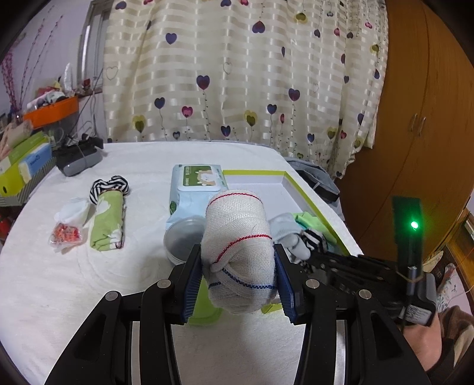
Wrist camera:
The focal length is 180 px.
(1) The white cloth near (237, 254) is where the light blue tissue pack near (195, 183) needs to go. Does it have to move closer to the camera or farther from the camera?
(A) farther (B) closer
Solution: B
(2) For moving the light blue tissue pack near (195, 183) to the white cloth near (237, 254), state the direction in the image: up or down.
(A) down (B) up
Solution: A
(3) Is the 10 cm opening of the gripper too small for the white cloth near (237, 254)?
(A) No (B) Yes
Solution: A
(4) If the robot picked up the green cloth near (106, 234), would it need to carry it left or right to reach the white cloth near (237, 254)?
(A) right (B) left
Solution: A
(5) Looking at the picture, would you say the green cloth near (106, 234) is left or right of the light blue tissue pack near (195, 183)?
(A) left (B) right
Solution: A
